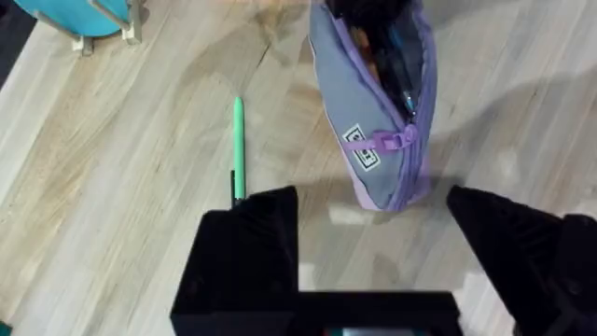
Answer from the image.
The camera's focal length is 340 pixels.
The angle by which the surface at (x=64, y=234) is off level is 0 deg.
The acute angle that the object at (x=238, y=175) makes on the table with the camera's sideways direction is 88 deg.
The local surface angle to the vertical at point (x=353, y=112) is 45 deg.
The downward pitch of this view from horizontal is 77 deg.
